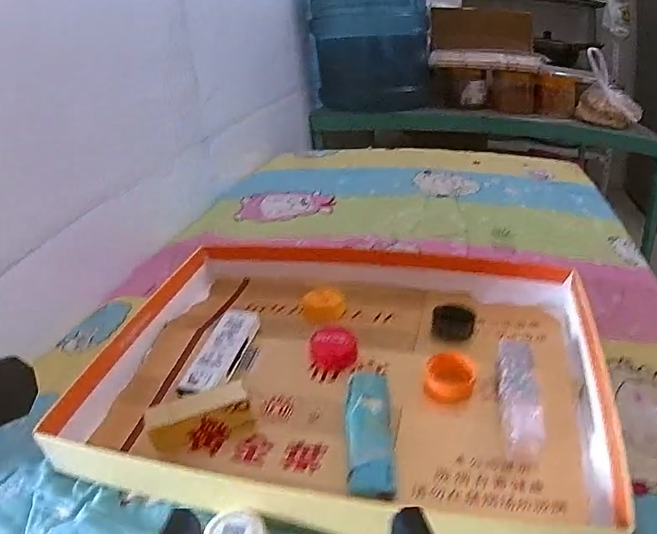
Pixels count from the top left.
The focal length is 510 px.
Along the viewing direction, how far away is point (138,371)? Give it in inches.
approx. 12.6 inches
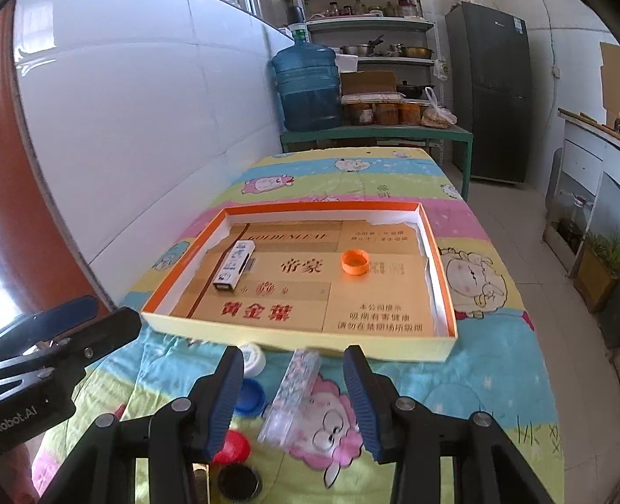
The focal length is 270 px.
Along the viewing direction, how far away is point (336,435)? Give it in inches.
approx. 6.1 inches
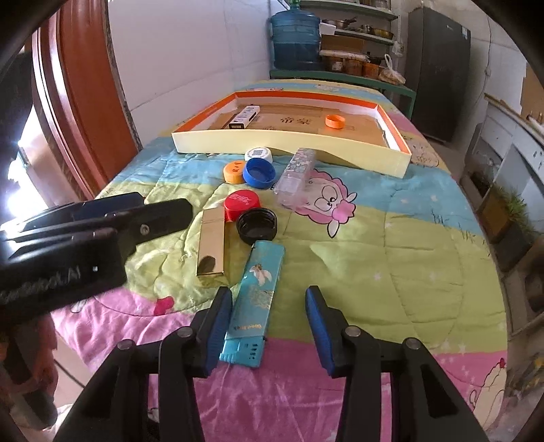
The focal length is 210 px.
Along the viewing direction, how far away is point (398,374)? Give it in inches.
approx. 2.3 inches
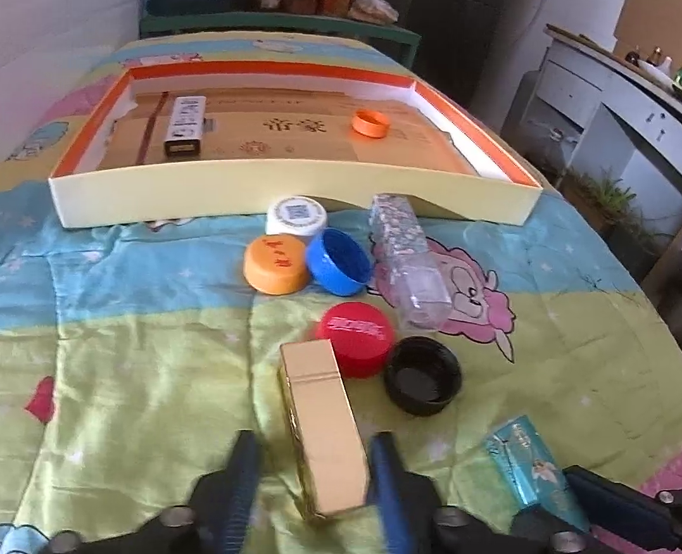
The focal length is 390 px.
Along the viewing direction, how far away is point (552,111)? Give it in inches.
approx. 52.8 inches
